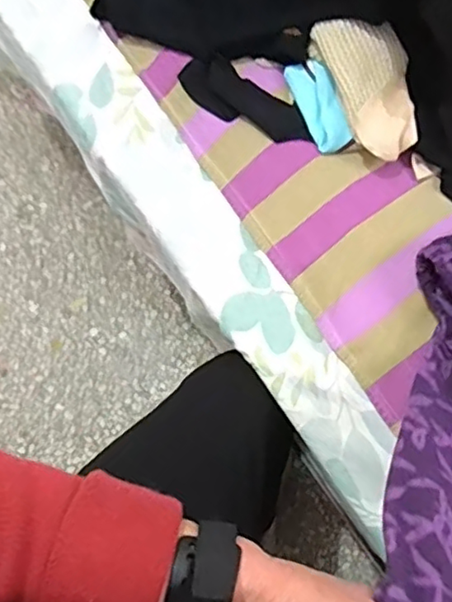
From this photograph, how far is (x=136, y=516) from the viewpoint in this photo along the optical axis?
33.7 cm

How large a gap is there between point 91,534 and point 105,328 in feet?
2.955

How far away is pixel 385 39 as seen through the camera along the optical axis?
0.610 m

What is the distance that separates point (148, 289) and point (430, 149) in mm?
722

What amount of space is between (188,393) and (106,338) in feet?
1.989

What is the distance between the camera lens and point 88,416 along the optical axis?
113.9 cm

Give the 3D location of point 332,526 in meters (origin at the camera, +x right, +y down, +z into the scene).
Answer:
(0.181, 0.383, 1.000)

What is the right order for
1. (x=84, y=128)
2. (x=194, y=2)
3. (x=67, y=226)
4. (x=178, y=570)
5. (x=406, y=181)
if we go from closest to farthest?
(x=178, y=570), (x=406, y=181), (x=194, y=2), (x=84, y=128), (x=67, y=226)

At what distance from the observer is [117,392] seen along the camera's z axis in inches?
45.13

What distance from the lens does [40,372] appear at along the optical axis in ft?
3.972

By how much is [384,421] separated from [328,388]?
64 mm

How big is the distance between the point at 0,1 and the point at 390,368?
2.237 ft

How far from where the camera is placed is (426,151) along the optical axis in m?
0.610

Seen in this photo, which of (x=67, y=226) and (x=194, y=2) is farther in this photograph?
(x=67, y=226)

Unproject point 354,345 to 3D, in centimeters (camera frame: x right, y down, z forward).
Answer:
(12.3, 4.3, 56.9)

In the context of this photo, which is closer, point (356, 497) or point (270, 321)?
point (356, 497)

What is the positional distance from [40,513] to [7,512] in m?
0.015

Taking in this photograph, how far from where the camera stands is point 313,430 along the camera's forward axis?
58.5 cm

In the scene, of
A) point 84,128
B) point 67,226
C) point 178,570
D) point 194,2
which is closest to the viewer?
point 178,570

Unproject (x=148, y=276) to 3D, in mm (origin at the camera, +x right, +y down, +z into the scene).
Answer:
(-143, -42, 1235)

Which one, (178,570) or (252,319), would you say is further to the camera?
(252,319)

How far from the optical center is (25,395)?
47.04 inches

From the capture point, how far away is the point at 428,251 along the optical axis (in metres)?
0.528
